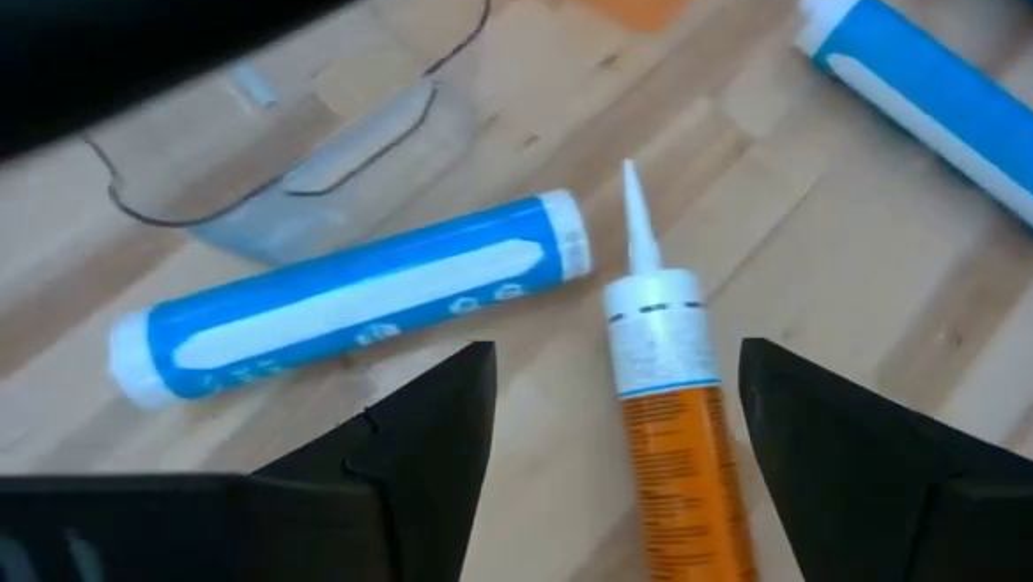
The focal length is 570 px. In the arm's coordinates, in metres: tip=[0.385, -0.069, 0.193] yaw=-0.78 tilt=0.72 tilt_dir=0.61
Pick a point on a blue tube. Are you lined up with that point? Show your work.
Blue tube: pixel (214, 340)
Going straight down, the gripper lands at: (535, 440)
Offset right in the image ≈ -0.146 m
Offset up in the image ≈ 0.038 m
Image right, in the arm's axes = (cos(yaw), sin(yaw)) = (cos(-0.78), sin(-0.78)) = (0.711, -0.703)
Image up, in the arm's axes = (-sin(yaw), cos(yaw)) = (0.703, 0.711)
Move = offset right × image right + offset up × image up = -0.146 × (0.711, -0.703) + 0.038 × (0.703, 0.711) = (-0.077, 0.130) m
Target = tip + move = (0.385, -0.069) + (-0.077, 0.130) = (0.308, 0.061) m
Length of the move = √((-0.077)² + 0.130²) = 0.151 m
Lined up (within 0.02 m)? 0.151 ≥ 0.02, so no
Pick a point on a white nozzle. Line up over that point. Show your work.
White nozzle: pixel (646, 262)
Going straight down, the gripper lands at: (535, 440)
Offset right in the image ≈ 0.052 m
Offset up in the image ≈ 0.084 m
Image right, in the arm's axes = (cos(yaw), sin(yaw)) = (cos(-0.78), sin(-0.78)) = (0.711, -0.703)
Image up, in the arm's axes = (-sin(yaw), cos(yaw)) = (0.703, 0.711)
Move = offset right × image right + offset up × image up = 0.052 × (0.711, -0.703) + 0.084 × (0.703, 0.711) = (0.096, 0.023) m
Target = tip + move = (0.385, -0.069) + (0.096, 0.023) = (0.481, -0.046) m
Length of the move = √(0.096² + 0.023²) = 0.099 m
Lined up to begin with (within 0.02 m)? 0.099 ≥ 0.02, so no
